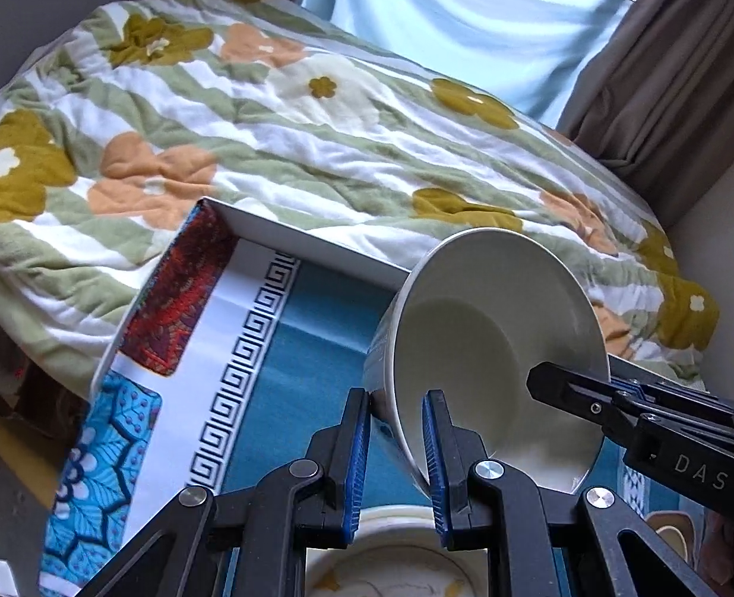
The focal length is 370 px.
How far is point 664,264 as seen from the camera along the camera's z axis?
0.817m

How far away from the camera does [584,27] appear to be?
84.6 centimetres

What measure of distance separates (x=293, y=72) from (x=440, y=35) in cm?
65.4

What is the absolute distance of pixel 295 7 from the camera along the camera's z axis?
0.927 m

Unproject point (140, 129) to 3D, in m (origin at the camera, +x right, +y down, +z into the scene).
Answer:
(-0.439, -0.323, 0.548)

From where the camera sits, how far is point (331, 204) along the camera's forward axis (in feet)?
2.058

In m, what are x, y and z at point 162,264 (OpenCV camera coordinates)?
(-0.154, -0.027, 0.245)

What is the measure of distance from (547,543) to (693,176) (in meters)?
1.503

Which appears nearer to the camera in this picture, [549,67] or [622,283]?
[622,283]

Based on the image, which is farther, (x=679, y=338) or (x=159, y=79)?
(x=679, y=338)

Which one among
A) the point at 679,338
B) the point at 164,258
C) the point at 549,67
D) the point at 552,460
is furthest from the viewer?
the point at 549,67

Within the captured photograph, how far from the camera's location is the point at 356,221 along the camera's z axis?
0.617 metres

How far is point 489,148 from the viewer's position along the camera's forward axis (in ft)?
2.682

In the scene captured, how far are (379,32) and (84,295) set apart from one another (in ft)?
4.030

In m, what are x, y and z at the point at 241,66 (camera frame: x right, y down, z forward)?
(-0.307, -0.548, 0.709)

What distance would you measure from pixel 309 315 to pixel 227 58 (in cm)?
78.2

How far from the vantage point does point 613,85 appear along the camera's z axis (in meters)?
0.894

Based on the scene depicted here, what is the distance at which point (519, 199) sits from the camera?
0.738 m

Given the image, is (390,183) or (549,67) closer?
(390,183)

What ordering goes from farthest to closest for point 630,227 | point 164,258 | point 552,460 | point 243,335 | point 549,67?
point 549,67 > point 630,227 > point 243,335 > point 164,258 > point 552,460

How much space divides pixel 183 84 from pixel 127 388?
686 millimetres

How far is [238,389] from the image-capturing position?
0.840 feet

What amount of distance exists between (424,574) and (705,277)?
4.356ft
